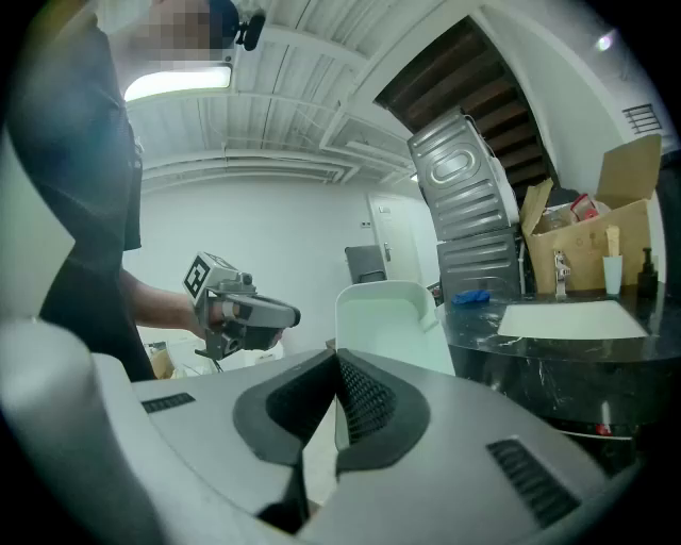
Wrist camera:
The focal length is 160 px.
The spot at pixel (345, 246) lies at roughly 8 ft from the camera.
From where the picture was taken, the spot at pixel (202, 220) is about 5 ft away.
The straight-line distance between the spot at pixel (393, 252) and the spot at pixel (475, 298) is 8 ft.
